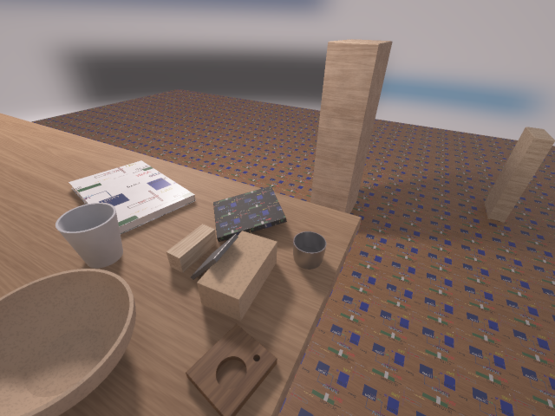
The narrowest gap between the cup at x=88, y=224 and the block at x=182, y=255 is 7.9 cm.
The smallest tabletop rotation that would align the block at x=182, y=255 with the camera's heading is 28°.
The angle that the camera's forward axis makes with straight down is 56°.
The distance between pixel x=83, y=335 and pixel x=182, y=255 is 14.1 cm.
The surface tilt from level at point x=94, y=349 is 0°.
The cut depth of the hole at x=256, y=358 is 0.7 cm.
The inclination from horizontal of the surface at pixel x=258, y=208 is 11°.
